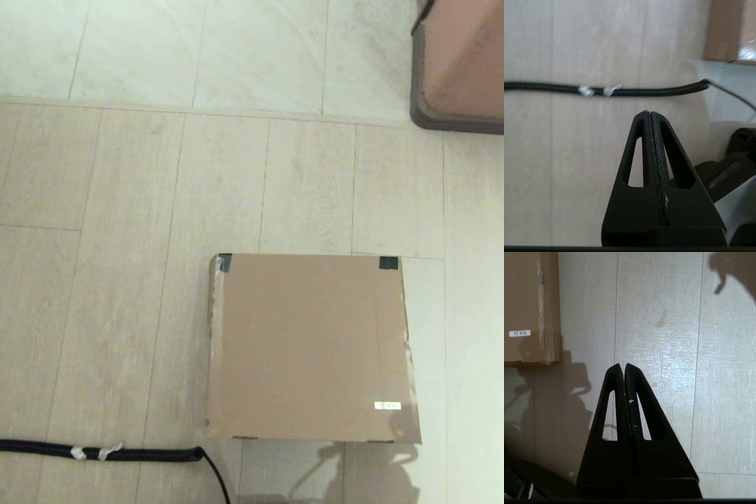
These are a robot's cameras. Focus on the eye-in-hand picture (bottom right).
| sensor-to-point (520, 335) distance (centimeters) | 39 |
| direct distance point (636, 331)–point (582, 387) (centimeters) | 20 |
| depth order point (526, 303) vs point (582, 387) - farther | point (582, 387) |
